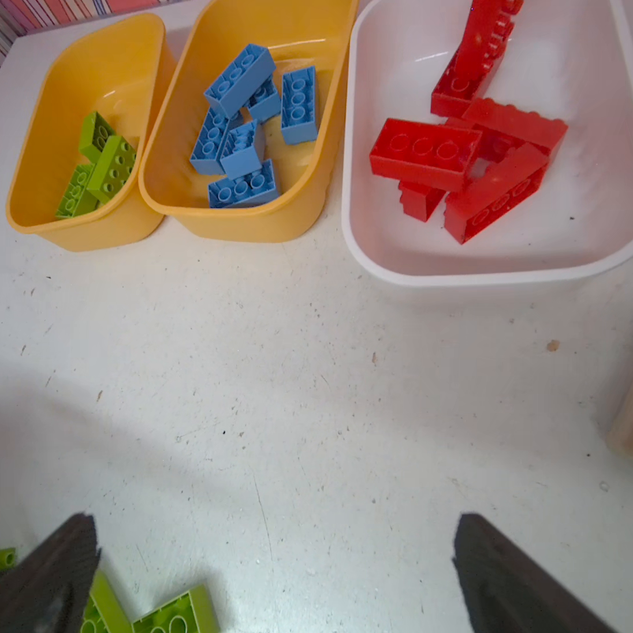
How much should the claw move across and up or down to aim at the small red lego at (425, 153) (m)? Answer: Correction is 0.106 m right and 0.060 m up.
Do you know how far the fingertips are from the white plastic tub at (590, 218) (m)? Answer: Looks like 0.283 m.
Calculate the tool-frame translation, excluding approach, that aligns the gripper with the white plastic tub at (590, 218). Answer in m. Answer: The in-plane displacement from the gripper axis to the white plastic tub at (590, 218) amounts to 0.211 m right and 0.025 m up.
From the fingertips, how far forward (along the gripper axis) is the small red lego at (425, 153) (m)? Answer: The small red lego at (425, 153): 0.214 m.
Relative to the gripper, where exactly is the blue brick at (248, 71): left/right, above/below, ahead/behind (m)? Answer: Looks like 0.017 m left, 0.111 m up and 0.343 m forward.
